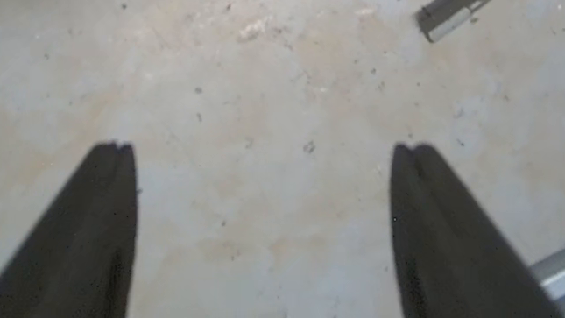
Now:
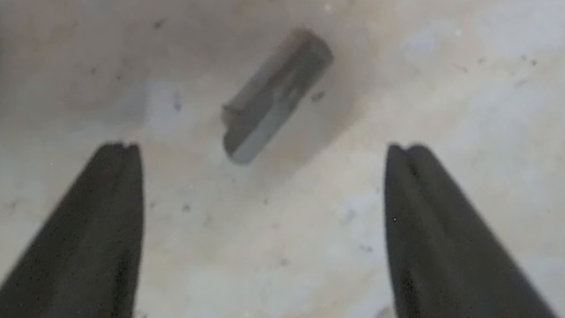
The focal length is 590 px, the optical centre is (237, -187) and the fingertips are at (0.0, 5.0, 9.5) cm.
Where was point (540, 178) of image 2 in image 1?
out of view
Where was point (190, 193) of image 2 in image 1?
[380, 60]
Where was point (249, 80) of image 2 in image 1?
out of view
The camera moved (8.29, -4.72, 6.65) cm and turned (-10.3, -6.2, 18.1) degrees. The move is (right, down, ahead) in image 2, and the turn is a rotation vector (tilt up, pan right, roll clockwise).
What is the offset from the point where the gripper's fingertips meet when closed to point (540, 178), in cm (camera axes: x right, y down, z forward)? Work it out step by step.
Same point in image 1: out of view, so can't triangulate
Depth by eye ≈ 11.5 cm
Right of the camera ≈ 5.9 cm
Down from the camera ≈ 6.7 cm
From the fingertips = (right, down, depth) - fingertips = (5.9, 6.7, 11.5) - (0.0, 5.0, 9.5) = (5.9, 1.7, 2.0) cm
If I closed now, would that point be between the fingertips? no
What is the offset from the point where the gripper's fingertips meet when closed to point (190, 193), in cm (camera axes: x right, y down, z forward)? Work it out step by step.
Same point in image 1: (380, 60)
Lens distortion: small
With the camera's turn undone = (380, 60) rotated by (10.3, 6.2, -18.1) degrees = (493, -113)
Parallax in y = -113 - 193 = -306 px
Pixels from centre = -113 - (-187) = 74 px
Depth = (focal length × move down - pixels from centre × move ahead) / parallax = (590 × (-4.72) - 74 × 6.65) / (-306) = (-2784.8 - 492.1) / (-306) = -3276.9 / (-306) = 10.7 cm
Right of the camera ≈ -0.9 cm
Down from the camera ≈ 6.4 cm
From the fingertips = (right, down, depth) - fingertips = (-0.9, 6.4, 10.7) - (0.0, 5.0, 9.5) = (-0.9, 1.4, 1.2) cm
If I closed now, would that point be between the fingertips? maybe
